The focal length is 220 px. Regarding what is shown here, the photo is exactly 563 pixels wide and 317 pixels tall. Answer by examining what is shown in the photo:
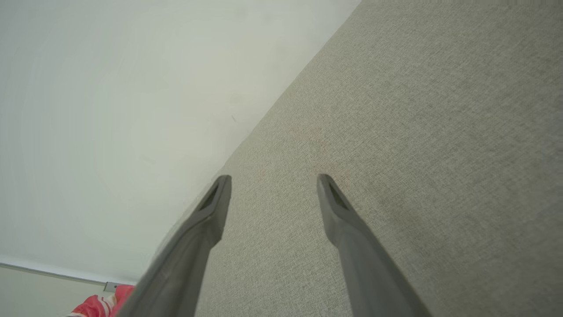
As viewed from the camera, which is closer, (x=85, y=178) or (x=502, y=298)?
(x=502, y=298)

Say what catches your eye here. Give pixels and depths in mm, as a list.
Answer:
- wall [110, 110]: 536 mm
- red garment [101, 304]: 431 mm
- bare cushion [418, 132]: 152 mm

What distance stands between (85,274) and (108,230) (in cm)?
38.2

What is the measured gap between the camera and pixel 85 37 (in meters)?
0.436

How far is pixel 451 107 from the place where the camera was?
142 mm

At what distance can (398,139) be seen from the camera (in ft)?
0.531

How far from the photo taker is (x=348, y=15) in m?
0.479

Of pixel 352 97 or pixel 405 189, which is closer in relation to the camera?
pixel 405 189

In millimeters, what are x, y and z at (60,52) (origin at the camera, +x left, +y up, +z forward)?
(472, 228, 443)

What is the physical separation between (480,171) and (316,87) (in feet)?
0.700

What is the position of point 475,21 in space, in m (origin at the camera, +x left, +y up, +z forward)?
(-0.148, 0.103, 0.153)

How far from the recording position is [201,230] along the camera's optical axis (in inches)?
3.11

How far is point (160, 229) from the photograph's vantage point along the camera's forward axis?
83.4cm

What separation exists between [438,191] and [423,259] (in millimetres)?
41

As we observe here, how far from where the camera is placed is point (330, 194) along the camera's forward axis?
90 millimetres

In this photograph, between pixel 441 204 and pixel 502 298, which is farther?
pixel 441 204

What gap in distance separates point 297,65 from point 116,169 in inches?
23.87

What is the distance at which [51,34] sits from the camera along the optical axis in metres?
0.420
